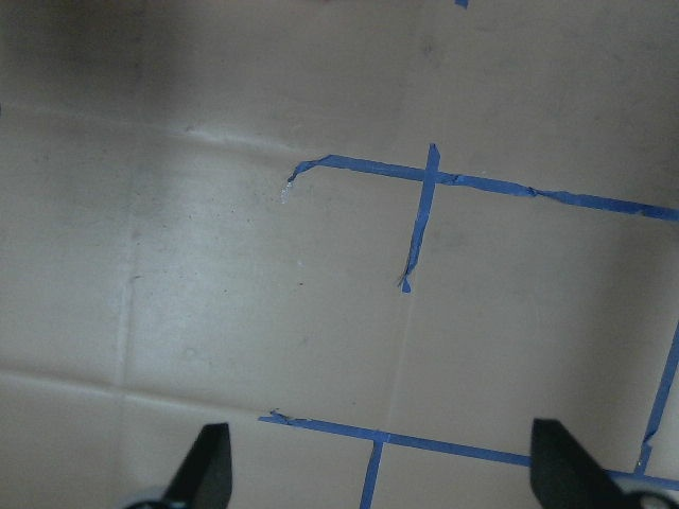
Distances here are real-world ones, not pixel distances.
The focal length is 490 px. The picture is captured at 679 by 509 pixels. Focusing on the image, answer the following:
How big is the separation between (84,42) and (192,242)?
187 mm

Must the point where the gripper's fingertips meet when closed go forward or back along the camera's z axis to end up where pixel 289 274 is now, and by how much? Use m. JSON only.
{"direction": "forward", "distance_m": 0.275}

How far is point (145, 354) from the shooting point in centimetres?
45.4

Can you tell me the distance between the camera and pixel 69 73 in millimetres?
415

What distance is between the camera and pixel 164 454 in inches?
18.55

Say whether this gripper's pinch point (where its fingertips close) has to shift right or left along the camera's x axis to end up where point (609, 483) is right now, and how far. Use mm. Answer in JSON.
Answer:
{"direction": "right", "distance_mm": 49}

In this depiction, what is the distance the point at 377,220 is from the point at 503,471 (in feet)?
0.861

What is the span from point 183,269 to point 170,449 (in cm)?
17.6

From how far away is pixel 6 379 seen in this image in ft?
1.527

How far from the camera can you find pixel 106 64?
412mm

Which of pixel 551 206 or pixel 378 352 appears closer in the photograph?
pixel 551 206

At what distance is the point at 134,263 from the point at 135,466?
200 millimetres

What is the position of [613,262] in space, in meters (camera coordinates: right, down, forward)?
(0.232, 0.007, 0.420)

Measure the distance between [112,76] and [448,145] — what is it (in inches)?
11.28

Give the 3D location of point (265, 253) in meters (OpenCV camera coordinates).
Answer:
(-0.067, -0.001, 0.433)

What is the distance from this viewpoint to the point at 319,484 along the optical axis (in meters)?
0.468

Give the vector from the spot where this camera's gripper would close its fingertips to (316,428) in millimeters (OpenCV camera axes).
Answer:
(-35, 105, 299)

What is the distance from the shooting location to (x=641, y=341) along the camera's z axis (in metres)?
0.431

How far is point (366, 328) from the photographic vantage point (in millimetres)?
440

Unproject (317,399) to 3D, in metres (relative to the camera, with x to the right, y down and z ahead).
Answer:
(-0.022, 0.133, 0.454)

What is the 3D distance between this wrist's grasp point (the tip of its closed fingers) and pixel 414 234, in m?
0.279

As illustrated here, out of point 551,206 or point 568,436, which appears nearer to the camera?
point 568,436

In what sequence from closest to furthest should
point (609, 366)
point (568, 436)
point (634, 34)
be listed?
1. point (568, 436)
2. point (634, 34)
3. point (609, 366)

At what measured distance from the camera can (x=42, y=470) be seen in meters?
0.480

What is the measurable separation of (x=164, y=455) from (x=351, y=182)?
314mm

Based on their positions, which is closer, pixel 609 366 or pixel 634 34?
pixel 634 34

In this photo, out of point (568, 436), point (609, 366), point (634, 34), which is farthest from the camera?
point (609, 366)
